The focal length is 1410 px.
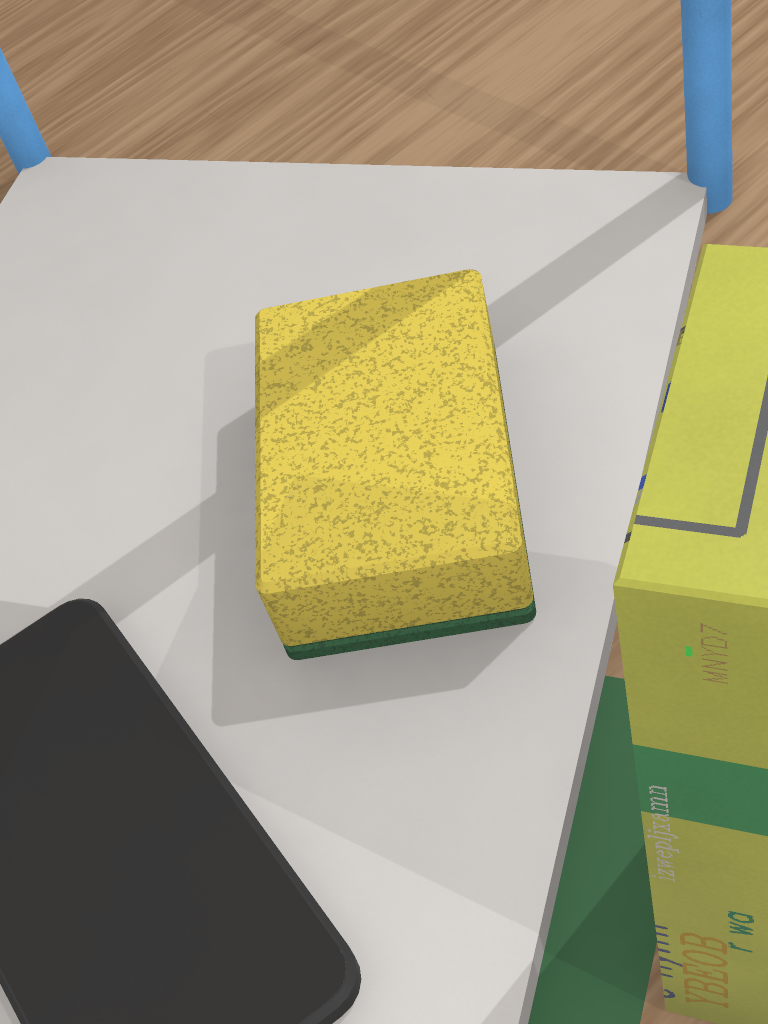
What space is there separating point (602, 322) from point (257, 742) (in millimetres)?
167

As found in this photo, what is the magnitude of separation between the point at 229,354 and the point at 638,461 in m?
0.139

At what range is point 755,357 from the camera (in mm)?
200

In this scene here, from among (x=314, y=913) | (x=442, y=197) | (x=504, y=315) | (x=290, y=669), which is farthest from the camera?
(x=442, y=197)

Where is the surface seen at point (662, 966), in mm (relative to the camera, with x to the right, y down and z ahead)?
(57, 93, 287)

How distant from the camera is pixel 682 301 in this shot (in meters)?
0.428

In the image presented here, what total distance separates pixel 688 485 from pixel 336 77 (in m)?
0.405

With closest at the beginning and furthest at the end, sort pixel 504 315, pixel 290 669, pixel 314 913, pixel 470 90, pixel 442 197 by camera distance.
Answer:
pixel 314 913
pixel 290 669
pixel 504 315
pixel 442 197
pixel 470 90

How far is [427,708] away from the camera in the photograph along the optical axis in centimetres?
35.5

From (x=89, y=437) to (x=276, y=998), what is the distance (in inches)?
7.76

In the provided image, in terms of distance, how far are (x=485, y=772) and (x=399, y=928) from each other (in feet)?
0.142

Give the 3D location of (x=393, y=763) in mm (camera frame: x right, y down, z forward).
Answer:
(2, 62, 347)

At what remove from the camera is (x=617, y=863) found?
13.06 inches

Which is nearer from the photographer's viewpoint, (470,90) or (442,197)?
(442,197)

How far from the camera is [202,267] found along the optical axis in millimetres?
480

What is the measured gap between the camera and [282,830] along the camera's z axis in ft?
1.123

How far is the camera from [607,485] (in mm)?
388

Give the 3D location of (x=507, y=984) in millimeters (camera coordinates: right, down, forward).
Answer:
(27, 104, 308)

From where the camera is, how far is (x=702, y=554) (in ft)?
0.596

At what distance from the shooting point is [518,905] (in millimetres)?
319

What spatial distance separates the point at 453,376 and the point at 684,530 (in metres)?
0.198

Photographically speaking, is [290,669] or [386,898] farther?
[290,669]
